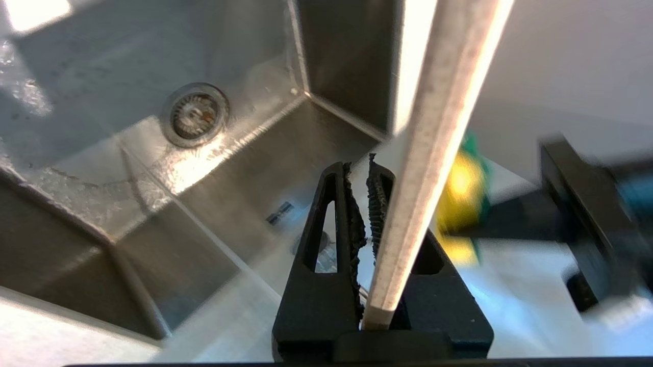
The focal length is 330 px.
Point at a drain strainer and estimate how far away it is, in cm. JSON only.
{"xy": [196, 111], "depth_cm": 53.7}
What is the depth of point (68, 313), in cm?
31.1
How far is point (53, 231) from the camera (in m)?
0.438
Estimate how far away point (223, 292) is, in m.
0.498
